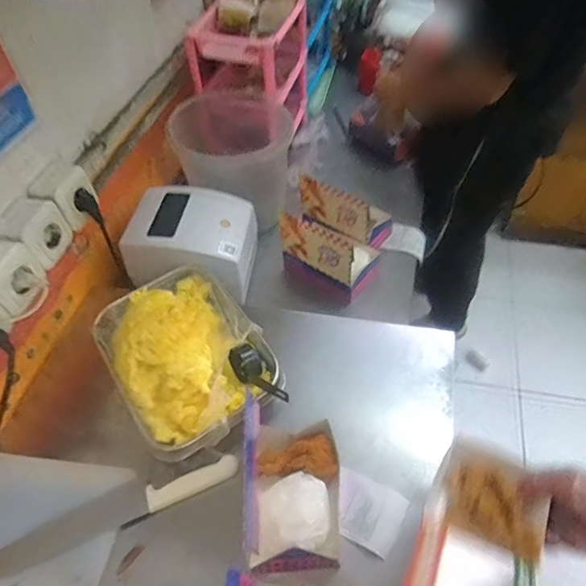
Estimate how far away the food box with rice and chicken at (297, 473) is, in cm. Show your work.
Edges: (254, 398), (254, 574)
True size ≈ 21.6 cm
Size in the image = 574 − 398 = 176 px
Focal length ≈ 470 px
Depth = focal length × true size / size in the image = 470 × 21.6 / 176 = 57.7 cm
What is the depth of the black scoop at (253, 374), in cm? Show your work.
Edges: (245, 342), (284, 402)
True size ≈ 10.4 cm
Size in the image = √((284 − 245)² + (402 − 342)²) = 72 px
Depth = focal length × true size / size in the image = 470 × 10.4 / 72 = 67.9 cm
